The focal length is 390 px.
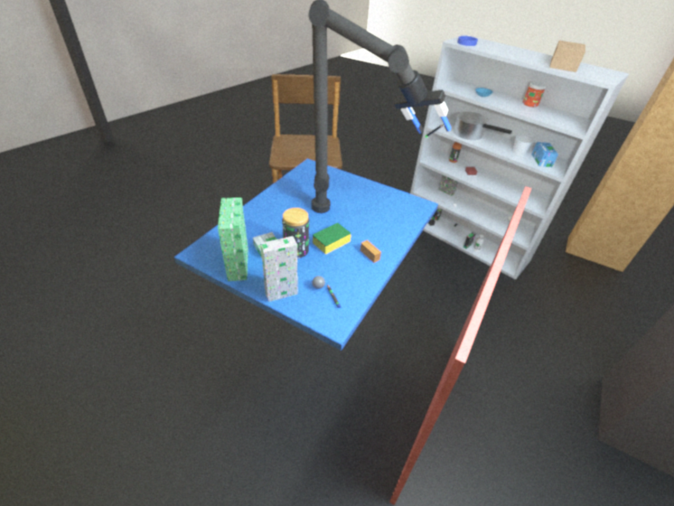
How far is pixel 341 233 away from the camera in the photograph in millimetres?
1316

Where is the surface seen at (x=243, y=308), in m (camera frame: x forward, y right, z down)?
(2.106, -0.505, 0.299)

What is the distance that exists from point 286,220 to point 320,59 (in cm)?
46.7

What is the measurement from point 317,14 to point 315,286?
0.737m

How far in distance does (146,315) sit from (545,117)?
87.78 inches

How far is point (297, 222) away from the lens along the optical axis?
1170 millimetres

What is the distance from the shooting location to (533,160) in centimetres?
205.6

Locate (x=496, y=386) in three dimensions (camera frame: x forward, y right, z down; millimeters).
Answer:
(1853, 745, 624)

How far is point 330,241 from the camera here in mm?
1282

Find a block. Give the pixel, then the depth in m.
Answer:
[370, 251], 1.264 m

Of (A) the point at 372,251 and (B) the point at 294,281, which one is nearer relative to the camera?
(B) the point at 294,281

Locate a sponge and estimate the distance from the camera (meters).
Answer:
(332, 238), 1.296 meters

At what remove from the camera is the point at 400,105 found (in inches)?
46.66

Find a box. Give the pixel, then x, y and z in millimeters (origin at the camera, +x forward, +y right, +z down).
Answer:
(279,268), at (1060, -156, 43)

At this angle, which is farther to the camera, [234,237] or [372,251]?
[372,251]

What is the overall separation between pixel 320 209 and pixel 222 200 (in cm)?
40.5

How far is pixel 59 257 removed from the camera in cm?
230.6

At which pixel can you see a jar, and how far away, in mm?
(297,229), 1181 mm

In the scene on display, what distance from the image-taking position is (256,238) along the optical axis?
1286mm

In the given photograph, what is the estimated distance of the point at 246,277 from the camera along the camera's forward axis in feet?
3.876

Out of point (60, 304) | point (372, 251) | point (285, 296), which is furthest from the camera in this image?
point (60, 304)
